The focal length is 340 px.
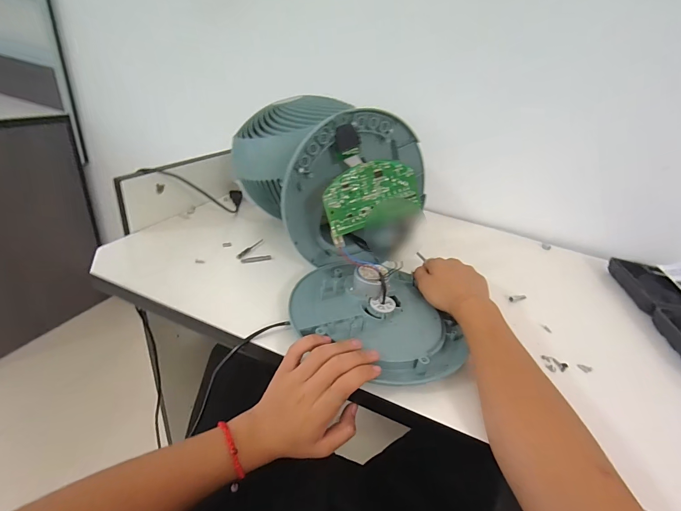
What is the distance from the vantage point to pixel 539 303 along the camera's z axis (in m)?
0.554

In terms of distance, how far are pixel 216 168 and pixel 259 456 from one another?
0.570 meters

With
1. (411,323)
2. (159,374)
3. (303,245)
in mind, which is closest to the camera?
(411,323)

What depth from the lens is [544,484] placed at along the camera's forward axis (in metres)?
0.273

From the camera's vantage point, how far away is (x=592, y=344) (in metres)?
0.485

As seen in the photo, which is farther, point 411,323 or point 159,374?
point 159,374

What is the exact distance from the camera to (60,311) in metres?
1.312

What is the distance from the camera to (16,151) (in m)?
1.161

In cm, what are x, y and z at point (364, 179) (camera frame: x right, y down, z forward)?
(3.3, -10.1, 46.1)

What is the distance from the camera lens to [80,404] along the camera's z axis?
1382 millimetres

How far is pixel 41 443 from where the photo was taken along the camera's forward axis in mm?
1255

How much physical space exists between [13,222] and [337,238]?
1.291m

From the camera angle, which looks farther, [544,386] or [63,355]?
[63,355]

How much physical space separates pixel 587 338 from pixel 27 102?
2.204m

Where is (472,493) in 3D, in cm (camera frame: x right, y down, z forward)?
(18.4, 33.0, 46.3)

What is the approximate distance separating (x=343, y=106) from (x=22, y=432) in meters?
1.555

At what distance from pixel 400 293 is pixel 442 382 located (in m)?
0.136

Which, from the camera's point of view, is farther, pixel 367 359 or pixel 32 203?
pixel 32 203

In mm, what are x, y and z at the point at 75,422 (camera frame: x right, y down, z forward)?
(-1047, 661, 1362)

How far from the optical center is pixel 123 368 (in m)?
1.514

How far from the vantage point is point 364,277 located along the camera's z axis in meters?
0.458

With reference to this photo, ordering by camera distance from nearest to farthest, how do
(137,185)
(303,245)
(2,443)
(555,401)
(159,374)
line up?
(555,401)
(303,245)
(137,185)
(159,374)
(2,443)

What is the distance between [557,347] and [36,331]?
1601 millimetres
